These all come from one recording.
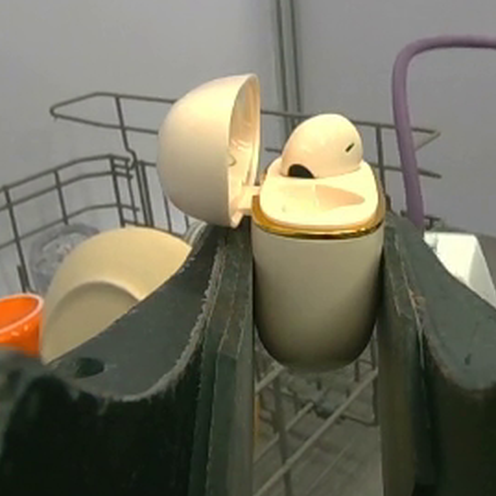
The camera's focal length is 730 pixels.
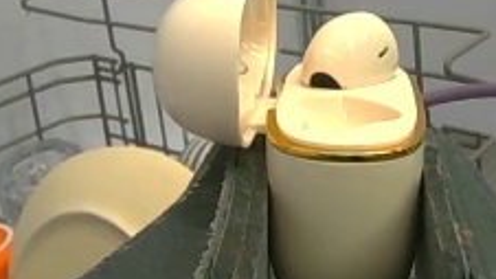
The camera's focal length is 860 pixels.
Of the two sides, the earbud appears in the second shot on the right.
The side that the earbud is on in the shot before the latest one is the right.
